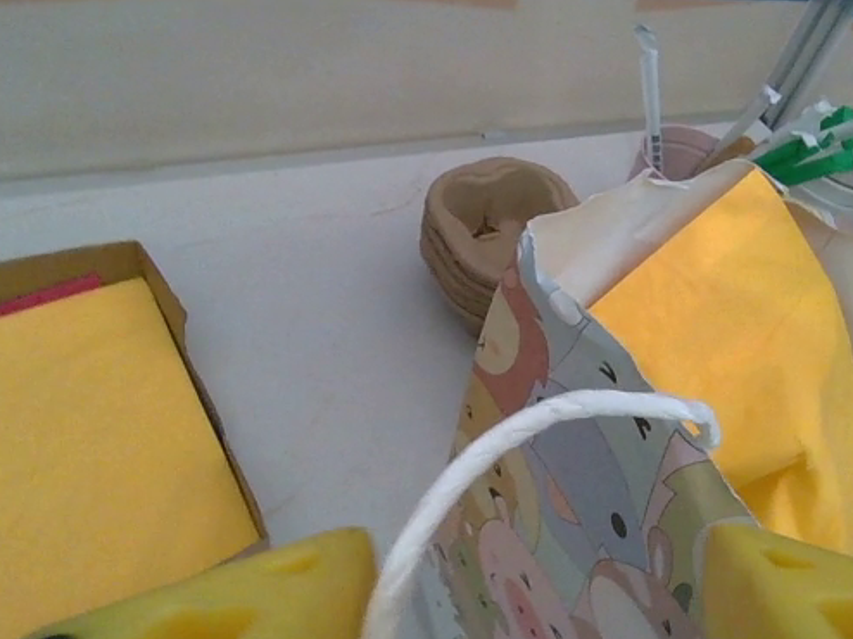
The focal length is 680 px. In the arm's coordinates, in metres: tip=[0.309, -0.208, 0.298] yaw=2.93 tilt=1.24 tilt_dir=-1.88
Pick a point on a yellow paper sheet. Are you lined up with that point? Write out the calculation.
Yellow paper sheet: pixel (106, 491)
Going straight down, the gripper lands: below the image
Gap right in the image ≈ -0.151 m
Gap up in the image ≈ 0.128 m
Image right, in the arm's axes = (cos(yaw), sin(yaw)) = (cos(2.93), sin(2.93)) = (-0.978, 0.210)
Image up, in the arm's axes = (-sin(yaw), cos(yaw)) = (-0.210, -0.978)
Move = gap right · image right + gap up · image up = -0.151 · (-0.978, 0.210) + 0.128 · (-0.210, -0.978) = (0.121, -0.157) m
Goal = tip + move = (0.309, -0.208) + (0.121, -0.157) = (0.430, -0.365) m
Distance to move = √(0.121² + (-0.157)²) = 0.198 m
Lined up (within 0.02 m)? 0.198 ≥ 0.02, so no
